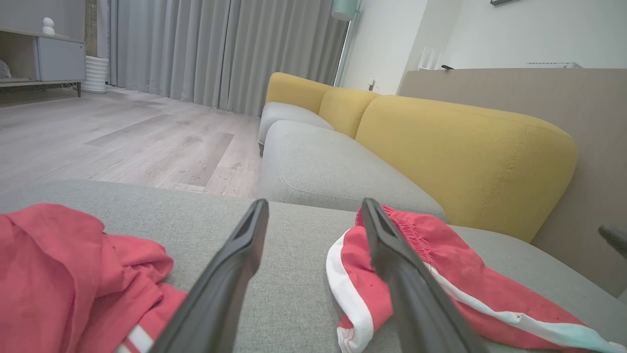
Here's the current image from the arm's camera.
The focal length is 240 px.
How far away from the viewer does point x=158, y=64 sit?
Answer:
about 299.0 cm
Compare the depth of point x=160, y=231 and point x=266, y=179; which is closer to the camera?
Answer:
point x=160, y=231
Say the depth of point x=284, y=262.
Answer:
about 28.8 cm
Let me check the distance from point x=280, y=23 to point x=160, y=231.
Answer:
about 354.2 cm
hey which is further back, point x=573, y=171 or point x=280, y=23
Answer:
point x=280, y=23
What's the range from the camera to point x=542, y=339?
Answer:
about 23.4 cm
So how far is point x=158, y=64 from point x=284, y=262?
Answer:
about 372.2 cm
